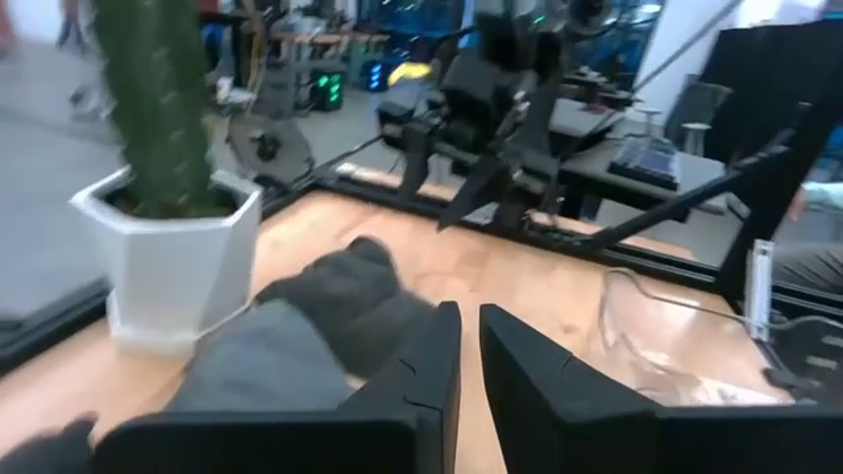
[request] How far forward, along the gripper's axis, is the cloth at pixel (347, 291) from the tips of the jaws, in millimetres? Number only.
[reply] 300
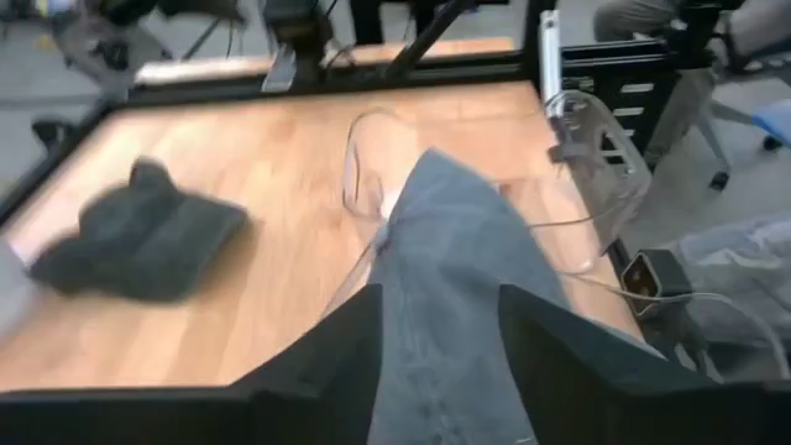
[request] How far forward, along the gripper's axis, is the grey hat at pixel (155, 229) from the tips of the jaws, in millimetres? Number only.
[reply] 300
